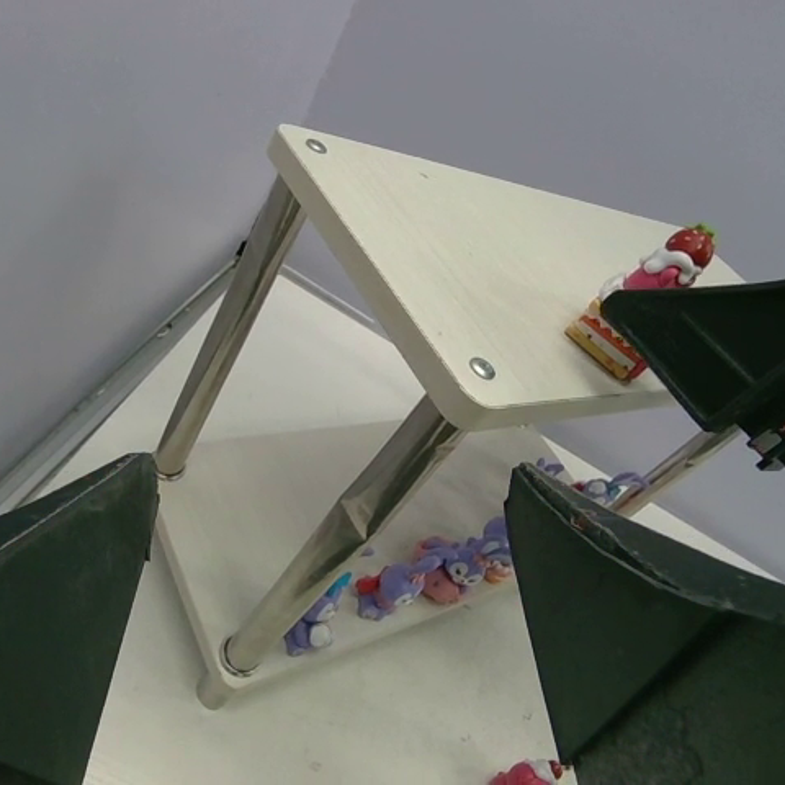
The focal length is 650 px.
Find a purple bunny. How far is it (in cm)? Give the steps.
Pixel: (381, 592)
Endpoints: (391, 567), (407, 604)
Size in the image = √((407 - 391)² + (604 - 567)²) = 40 px
Actual size ≈ 3.0 cm
Depth = focal length · actual size / size in the image = 650 · 3.0 / 40 = 48.8 cm
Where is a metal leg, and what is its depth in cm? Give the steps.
Pixel: (363, 511)
Endpoints: (319, 527), (356, 557)
Size in the image = √((356 - 319)² + (557 - 527)²) = 48 px
Actual size ≈ 2.4 cm
Depth = focal length · actual size / size in the image = 650 · 2.4 / 48 = 32.5 cm
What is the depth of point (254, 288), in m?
0.39
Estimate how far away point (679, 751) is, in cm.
7.2
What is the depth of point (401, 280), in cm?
27.9
